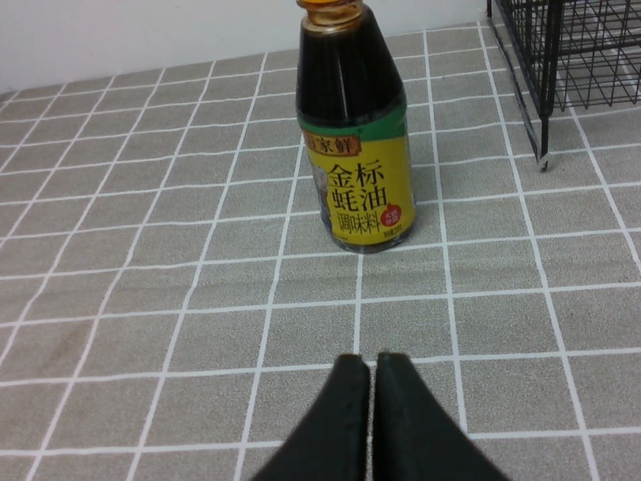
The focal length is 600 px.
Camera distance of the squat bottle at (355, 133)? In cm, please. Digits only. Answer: 29.2
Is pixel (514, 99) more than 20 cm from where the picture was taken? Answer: yes
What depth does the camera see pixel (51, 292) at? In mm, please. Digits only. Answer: 367
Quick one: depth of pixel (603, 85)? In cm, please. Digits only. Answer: 43.1
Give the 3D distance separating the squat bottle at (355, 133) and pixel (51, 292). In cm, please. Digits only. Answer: 20.7
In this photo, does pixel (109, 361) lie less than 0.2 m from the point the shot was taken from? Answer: no
